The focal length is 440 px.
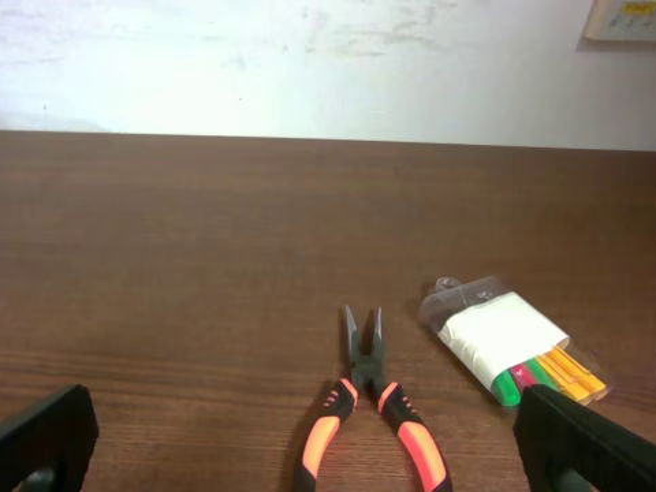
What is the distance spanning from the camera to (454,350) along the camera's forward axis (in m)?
0.306

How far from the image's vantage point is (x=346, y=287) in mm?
369

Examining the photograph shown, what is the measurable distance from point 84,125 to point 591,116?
69.0 centimetres

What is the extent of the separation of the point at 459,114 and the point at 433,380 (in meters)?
0.419

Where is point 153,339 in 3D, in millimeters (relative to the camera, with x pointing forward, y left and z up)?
(310, 125, -67)

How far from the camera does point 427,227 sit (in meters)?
0.451

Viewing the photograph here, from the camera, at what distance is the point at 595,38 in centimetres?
55.2

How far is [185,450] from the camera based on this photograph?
0.247 m

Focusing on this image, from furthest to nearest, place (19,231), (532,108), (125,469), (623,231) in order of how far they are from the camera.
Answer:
(532,108), (623,231), (19,231), (125,469)

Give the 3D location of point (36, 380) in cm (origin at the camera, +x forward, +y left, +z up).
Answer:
(27.4, 18.9, -8.7)

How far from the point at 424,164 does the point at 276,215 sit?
22.2 centimetres

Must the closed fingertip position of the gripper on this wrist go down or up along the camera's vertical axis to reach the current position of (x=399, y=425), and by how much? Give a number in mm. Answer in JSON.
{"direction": "down", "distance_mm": 69}

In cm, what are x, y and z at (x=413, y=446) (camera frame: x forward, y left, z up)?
(24.8, -4.7, -11.1)

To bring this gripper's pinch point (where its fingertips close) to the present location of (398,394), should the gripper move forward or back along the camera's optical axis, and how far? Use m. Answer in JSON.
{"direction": "forward", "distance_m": 0.177}

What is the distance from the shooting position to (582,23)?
54.6 centimetres

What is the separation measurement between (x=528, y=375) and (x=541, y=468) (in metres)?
0.213

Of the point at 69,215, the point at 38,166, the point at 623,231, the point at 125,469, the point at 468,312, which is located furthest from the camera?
the point at 38,166

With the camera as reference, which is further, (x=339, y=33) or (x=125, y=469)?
(x=339, y=33)

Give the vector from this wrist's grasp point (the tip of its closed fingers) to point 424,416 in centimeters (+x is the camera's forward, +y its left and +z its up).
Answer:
(18.3, -6.5, -7.1)

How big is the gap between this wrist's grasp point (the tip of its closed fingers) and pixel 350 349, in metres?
0.211

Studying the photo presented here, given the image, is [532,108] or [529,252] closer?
[529,252]

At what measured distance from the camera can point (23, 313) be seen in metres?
0.319

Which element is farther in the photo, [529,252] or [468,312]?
[529,252]

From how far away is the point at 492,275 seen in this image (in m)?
0.396

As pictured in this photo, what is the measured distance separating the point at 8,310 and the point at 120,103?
34.9 centimetres

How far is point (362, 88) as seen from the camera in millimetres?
578

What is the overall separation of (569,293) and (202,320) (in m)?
0.302
